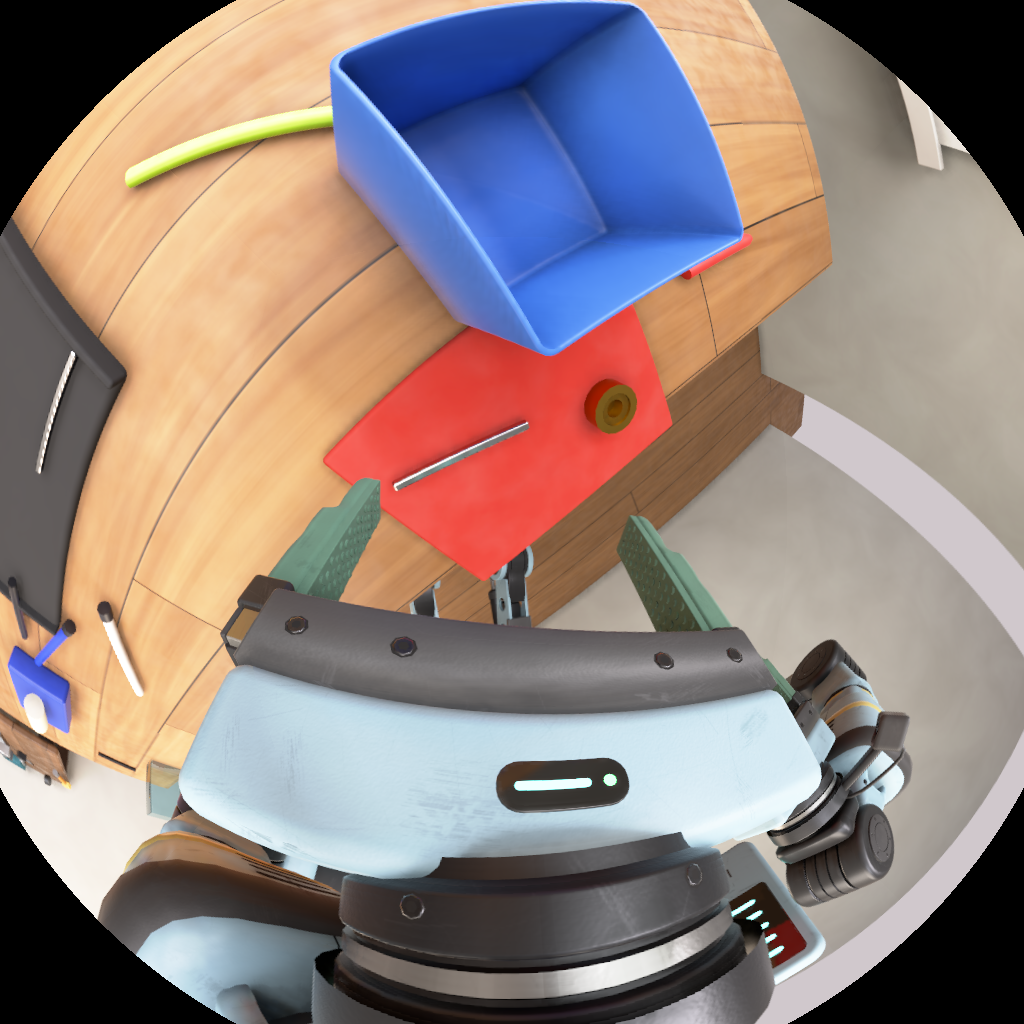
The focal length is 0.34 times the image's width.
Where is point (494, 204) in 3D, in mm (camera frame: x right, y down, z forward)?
(-12, -209, 174)

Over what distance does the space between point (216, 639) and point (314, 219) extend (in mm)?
413

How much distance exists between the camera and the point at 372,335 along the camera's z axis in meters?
0.203

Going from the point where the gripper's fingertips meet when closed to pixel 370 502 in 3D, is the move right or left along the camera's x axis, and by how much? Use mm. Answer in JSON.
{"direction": "left", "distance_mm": 53}

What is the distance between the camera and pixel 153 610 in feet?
0.728

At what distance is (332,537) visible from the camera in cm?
9.9

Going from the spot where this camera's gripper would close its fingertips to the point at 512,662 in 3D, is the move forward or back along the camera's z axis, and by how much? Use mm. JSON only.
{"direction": "back", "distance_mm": 95}

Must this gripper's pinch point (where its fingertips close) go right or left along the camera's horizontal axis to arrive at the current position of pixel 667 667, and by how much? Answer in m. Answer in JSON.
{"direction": "right", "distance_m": 0.034}

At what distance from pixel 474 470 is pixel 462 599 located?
1.357 meters

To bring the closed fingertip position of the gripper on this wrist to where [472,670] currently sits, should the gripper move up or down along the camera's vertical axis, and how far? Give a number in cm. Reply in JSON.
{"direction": "down", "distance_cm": 2.4}

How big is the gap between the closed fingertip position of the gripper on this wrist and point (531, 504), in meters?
0.191

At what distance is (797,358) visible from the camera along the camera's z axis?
1.209 metres

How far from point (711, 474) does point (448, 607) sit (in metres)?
1.646

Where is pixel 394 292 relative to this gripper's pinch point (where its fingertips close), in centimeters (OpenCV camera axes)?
(-7.5, -14.8, 3.9)

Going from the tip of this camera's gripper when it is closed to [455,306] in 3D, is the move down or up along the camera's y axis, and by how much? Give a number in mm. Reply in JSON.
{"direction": "up", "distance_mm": 125}

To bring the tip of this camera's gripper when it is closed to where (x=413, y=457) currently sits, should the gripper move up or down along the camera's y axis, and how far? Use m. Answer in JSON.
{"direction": "up", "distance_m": 0.045}

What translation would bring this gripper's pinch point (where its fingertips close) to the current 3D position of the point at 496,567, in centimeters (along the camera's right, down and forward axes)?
(-1.4, 5.8, 22.2)

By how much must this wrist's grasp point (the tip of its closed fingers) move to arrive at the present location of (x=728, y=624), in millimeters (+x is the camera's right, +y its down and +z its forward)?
(72, 34, -59)

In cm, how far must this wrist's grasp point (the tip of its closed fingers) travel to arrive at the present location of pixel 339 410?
15.9

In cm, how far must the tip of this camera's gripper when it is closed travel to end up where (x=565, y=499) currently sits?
21.3
